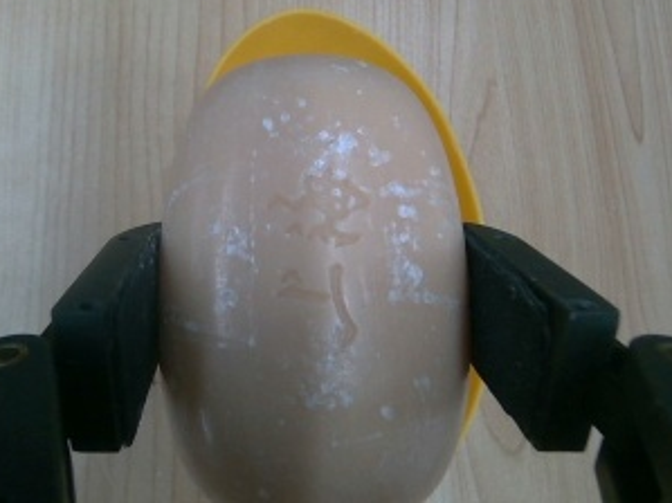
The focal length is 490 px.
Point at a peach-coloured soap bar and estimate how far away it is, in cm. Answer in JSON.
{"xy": [313, 344], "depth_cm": 6.9}
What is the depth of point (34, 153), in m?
0.183
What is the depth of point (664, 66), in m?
0.197
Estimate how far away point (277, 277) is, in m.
0.071
